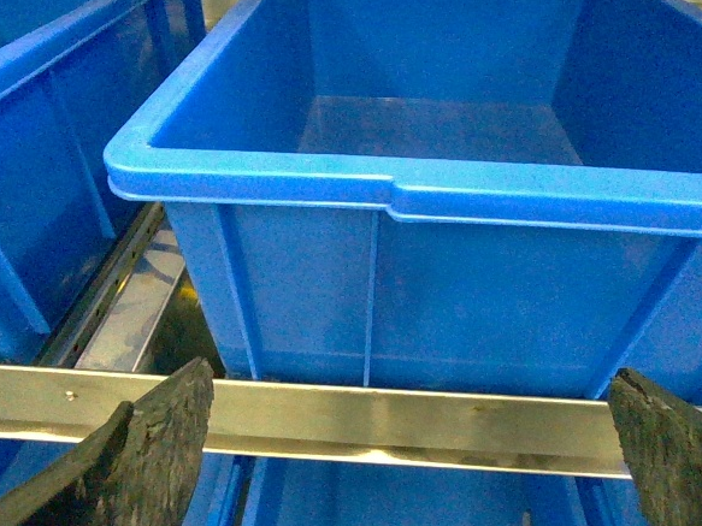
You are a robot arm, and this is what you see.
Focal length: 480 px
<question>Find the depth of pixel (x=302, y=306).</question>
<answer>Close to 24cm.</answer>
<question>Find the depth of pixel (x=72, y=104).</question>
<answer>Close to 32cm.</answer>
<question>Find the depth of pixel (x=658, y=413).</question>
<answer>Close to 8cm.</answer>
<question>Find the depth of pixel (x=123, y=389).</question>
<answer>Close to 27cm.</answer>
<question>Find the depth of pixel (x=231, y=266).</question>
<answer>Close to 21cm.</answer>
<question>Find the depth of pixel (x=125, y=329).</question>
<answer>Close to 32cm.</answer>
